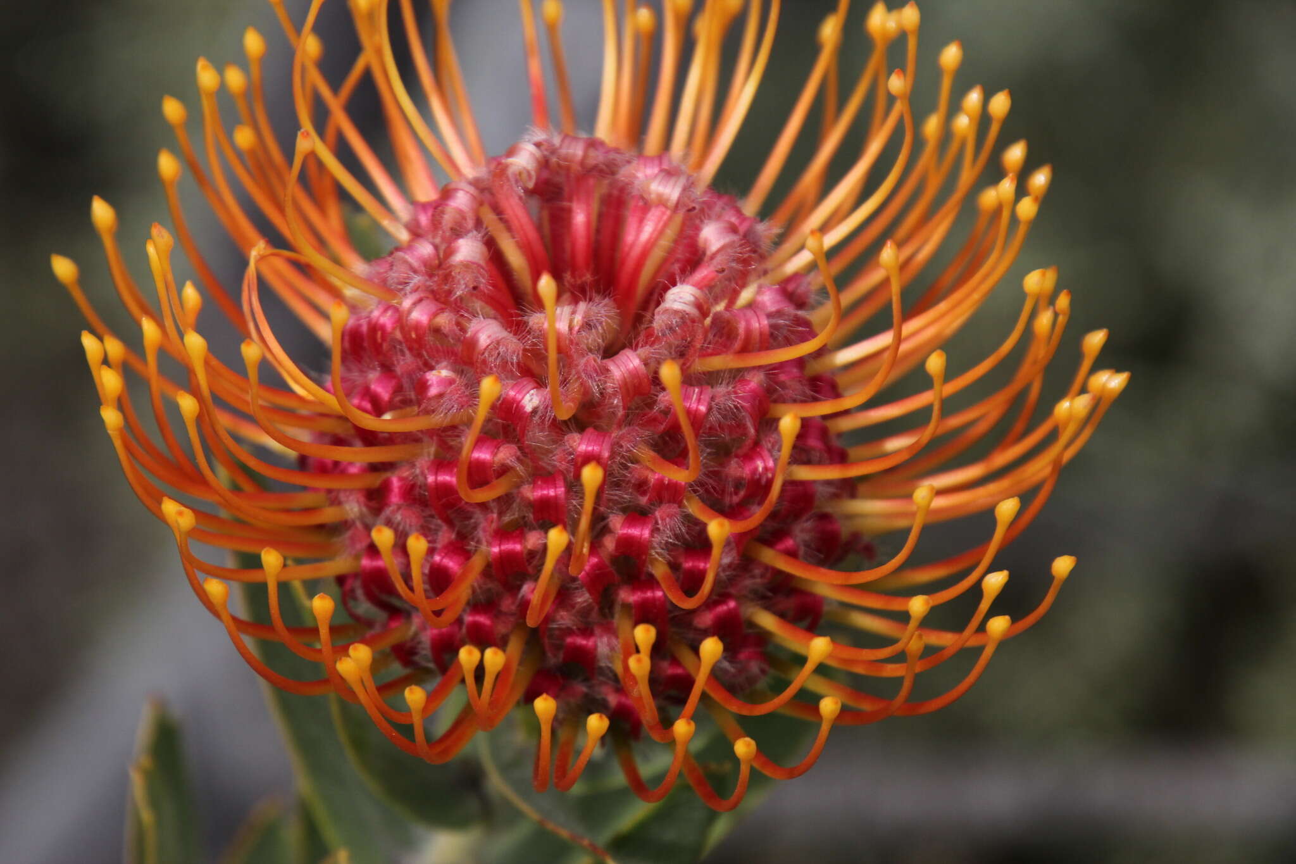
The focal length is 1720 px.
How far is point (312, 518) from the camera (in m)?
0.160
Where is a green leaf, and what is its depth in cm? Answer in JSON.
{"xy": [410, 775], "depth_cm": 17.2}
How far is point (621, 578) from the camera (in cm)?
15.9
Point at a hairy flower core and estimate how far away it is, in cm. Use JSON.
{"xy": [595, 432], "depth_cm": 15.5}
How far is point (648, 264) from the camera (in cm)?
17.0
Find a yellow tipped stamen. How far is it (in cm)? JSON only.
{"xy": [859, 574], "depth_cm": 15.5}
